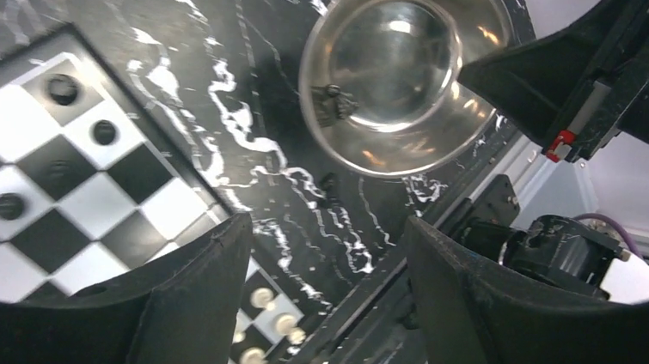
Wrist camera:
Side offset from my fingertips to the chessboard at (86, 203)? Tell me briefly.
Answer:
Probably 15 centimeters to the left.
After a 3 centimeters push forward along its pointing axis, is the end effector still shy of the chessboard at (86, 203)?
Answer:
yes
